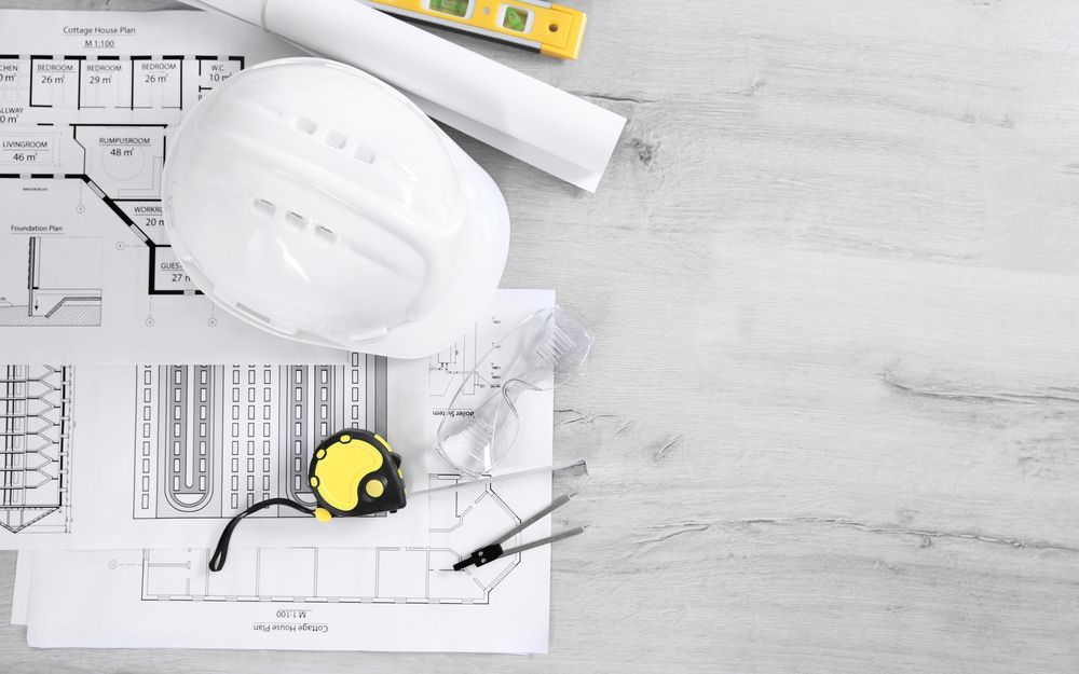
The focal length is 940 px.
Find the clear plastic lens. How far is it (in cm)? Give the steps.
Position in the image: (521, 376)
Edges: (450, 463), (573, 314)
Size in the image = sqrt((573 - 450)^2 + (463 - 314)^2) = 193 px
Real size: about 16.0 cm
Depth = focal length * real size / size in the image = 940 * 16.0 / 193 = 77.9 cm
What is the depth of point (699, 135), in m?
0.785
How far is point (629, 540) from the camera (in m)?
0.788
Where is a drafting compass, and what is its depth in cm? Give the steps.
Position in the image: (503, 552)
Edges: (453, 569), (569, 501)
Size in the image = sqrt((569 - 453)^2 + (569 - 501)^2) = 134 px
Real size: about 11.0 cm
Depth = focal length * real size / size in the image = 940 * 11.0 / 134 = 77.2 cm
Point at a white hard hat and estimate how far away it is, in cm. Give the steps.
Position in the image: (331, 210)
Edges: (176, 136), (493, 291)
Size in the image = sqrt((493 - 176)^2 + (291 - 136)^2) = 353 px
Real size: about 24.2 cm
Depth = focal length * real size / size in the image = 940 * 24.2 / 353 = 64.4 cm
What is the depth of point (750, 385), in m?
0.789
